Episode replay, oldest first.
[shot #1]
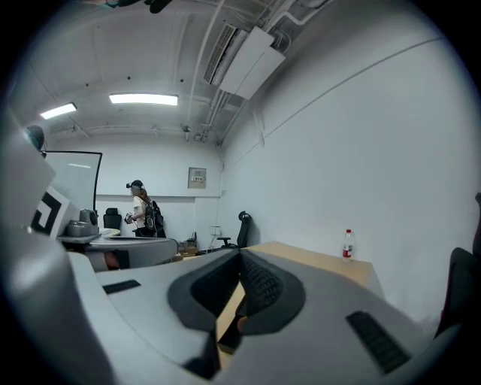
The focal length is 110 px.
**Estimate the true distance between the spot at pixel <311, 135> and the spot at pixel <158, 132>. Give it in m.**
Approx. 3.39 m.

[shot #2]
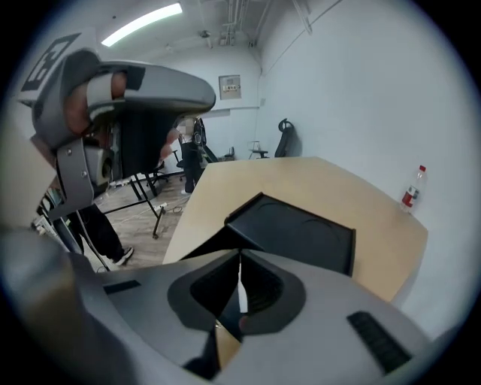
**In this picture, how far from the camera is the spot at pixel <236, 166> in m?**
Approx. 0.80 m.

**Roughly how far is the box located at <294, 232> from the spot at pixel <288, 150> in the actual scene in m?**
Approx. 1.59 m.

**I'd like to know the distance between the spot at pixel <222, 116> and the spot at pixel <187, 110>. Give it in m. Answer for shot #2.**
Approx. 2.84 m.

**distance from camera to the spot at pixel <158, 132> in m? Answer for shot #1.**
Approx. 2.39 m.

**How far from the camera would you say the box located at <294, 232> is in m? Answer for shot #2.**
Approx. 0.22 m.

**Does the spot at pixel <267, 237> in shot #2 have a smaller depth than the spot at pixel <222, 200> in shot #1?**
Yes.

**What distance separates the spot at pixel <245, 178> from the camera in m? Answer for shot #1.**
Approx. 2.04 m.

